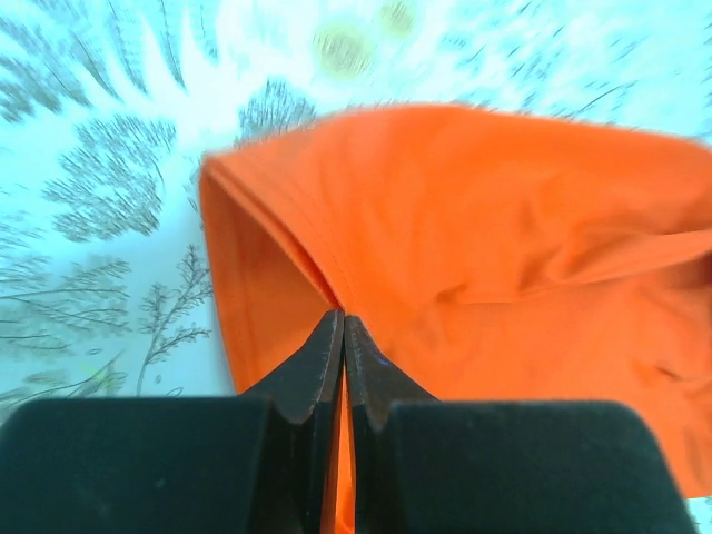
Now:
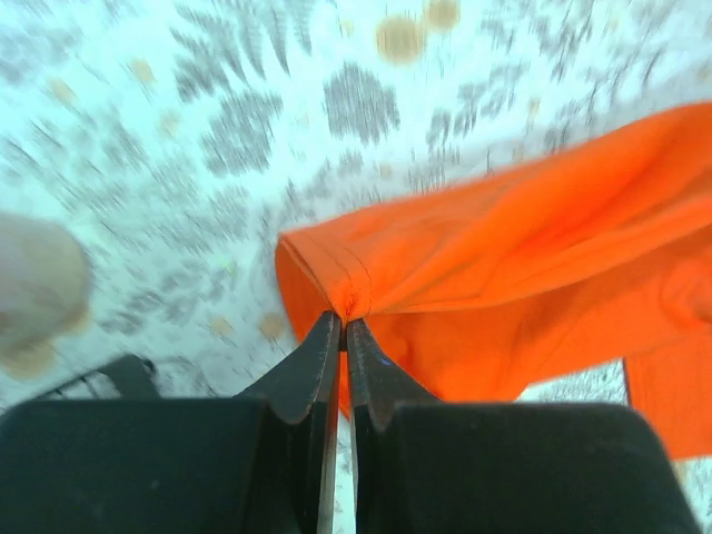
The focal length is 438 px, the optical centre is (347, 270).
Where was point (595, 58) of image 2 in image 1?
[565, 89]
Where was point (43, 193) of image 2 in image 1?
out of view
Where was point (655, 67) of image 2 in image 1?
[621, 103]
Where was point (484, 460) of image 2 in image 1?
on the gripper
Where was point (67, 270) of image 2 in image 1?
out of view
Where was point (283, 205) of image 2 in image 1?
[184, 279]
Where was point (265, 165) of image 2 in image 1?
[155, 222]
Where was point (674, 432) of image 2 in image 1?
hidden
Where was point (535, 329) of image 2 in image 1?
hidden
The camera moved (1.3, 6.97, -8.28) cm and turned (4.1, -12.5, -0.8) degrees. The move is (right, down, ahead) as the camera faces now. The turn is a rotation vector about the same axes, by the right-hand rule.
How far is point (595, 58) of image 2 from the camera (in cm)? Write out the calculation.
In image 1: (565, 89)
Lens distortion: small
With the camera's turn undone = (565, 89) rotated by (-4.1, 12.5, 0.8) degrees = (695, 105)
Shift in x = 695 - 595 = 100 px
Pixels from centre = 695 - 347 = 348 px
Depth = (focal length × move right - pixels from centre × move ahead) / shift = (438 × 1.3 - 348 × (-8.28)) / 100 = (569.4 - (-2881.44)) / 100 = 3450.84 / 100 = 34.5 cm
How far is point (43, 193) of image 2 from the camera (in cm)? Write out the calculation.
In image 1: out of view, so can't triangulate
Depth by eye ≈ 30.9 cm
